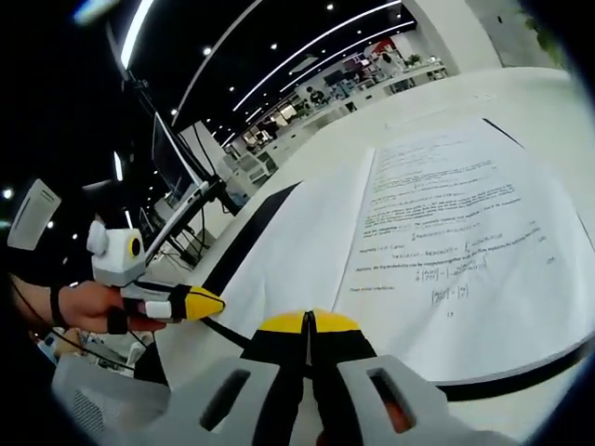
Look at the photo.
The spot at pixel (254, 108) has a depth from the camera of 185.0 inches.
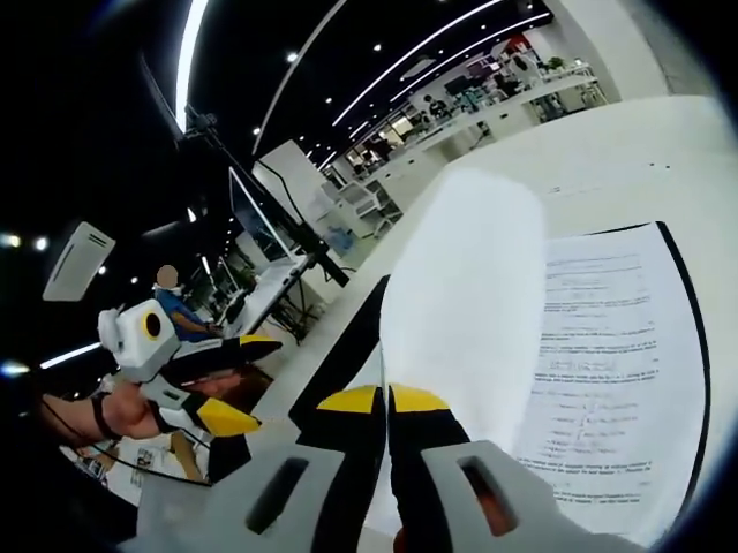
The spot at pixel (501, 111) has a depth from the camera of 61.6 inches.
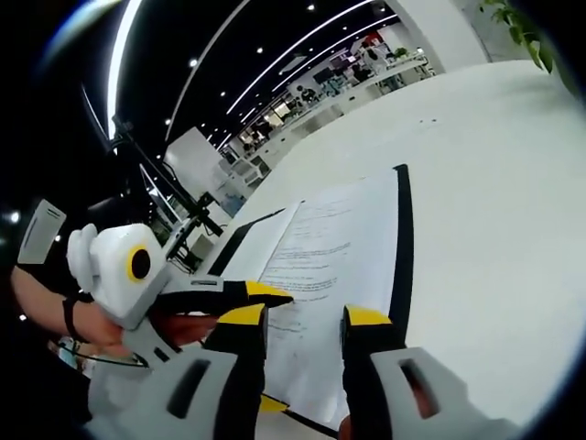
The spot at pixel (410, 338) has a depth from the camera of 4.0 inches.
